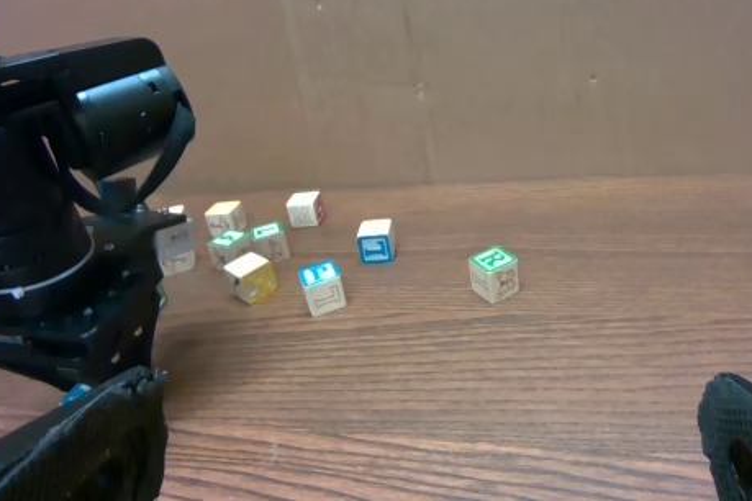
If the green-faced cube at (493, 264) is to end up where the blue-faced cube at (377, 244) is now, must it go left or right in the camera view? Left.
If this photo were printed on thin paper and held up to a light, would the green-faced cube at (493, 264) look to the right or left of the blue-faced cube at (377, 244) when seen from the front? Right.
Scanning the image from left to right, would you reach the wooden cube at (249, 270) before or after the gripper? Before.
